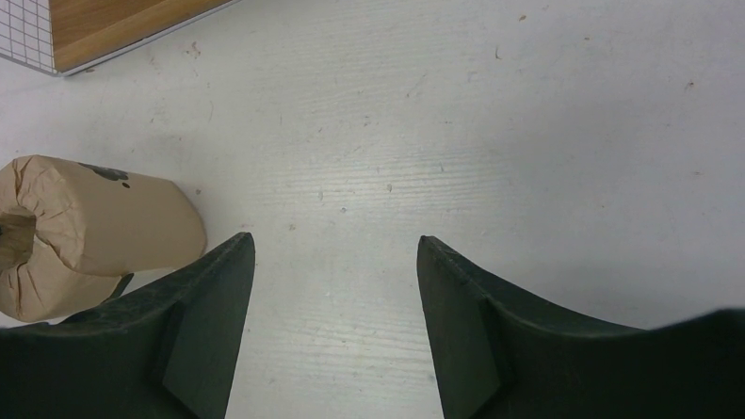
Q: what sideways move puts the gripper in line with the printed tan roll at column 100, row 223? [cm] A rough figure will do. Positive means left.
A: 15
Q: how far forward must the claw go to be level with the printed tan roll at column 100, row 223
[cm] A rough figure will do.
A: 7
